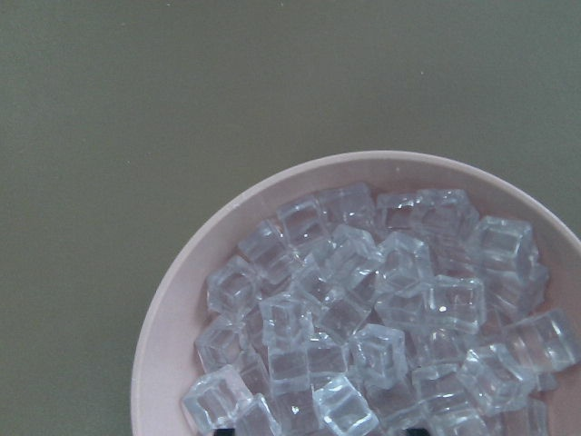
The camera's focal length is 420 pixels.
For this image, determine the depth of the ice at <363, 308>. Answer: 211 millimeters
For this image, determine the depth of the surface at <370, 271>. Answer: 205 millimeters
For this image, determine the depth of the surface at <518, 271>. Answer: 182 millimeters
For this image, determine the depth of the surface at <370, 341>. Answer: 212 millimeters
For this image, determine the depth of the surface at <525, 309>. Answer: 194 millimeters
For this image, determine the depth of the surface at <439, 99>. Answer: 263 millimeters
